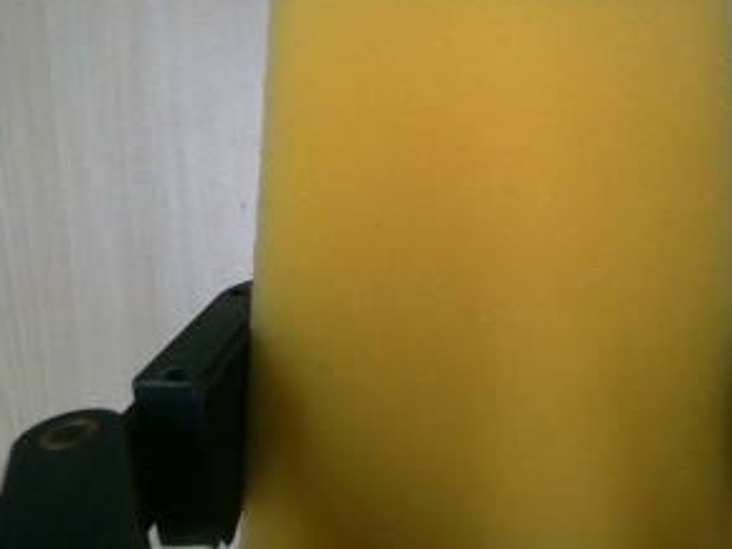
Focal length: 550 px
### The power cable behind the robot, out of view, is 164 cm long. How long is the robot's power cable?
164 cm

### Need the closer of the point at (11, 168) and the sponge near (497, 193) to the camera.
The sponge near (497, 193), I think.

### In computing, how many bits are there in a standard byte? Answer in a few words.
Eight bits

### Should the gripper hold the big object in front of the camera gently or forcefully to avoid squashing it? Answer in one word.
Gently

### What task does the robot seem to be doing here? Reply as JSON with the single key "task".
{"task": "gripping a yellow foam block"}

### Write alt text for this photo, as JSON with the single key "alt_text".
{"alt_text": "Close-up of a yellow sponge-like block beside a black gripper finger, with a pale wood-grain surface behind"}

